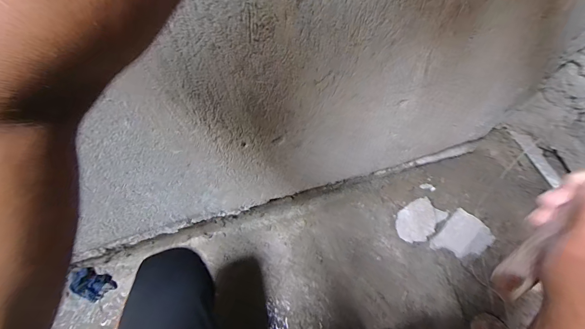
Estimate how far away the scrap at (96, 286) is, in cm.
85.3
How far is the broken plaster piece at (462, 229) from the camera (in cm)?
77.7
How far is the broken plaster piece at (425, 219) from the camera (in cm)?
81.0
